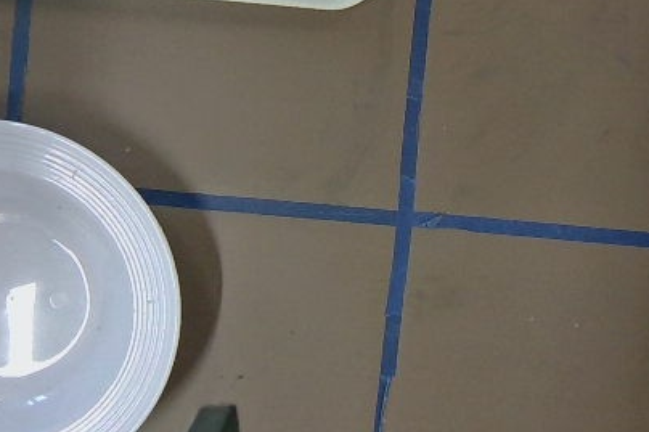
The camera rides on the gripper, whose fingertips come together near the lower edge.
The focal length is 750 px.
> From the jaws, how far left or right is the plate @ (37, 310)? Use centimetres. Return JSON. Count right as positive.
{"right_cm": -24.1}
> The plate @ (37, 310) is how far from the camera? Use centimetres. Return JSON.
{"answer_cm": 46.2}
